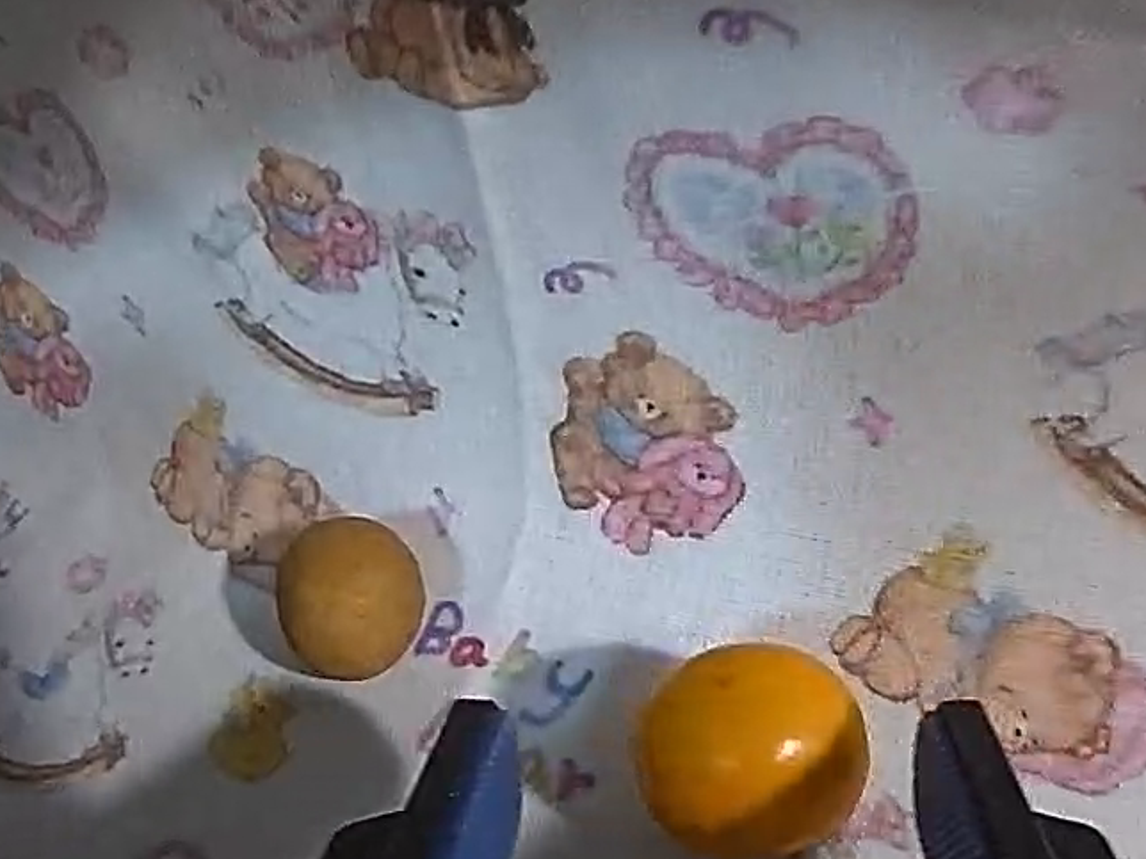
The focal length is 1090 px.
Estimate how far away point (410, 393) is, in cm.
17.0
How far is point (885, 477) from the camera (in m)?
0.153
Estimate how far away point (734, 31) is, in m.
0.113
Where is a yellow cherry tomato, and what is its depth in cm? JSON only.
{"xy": [751, 742], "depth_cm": 12.4}
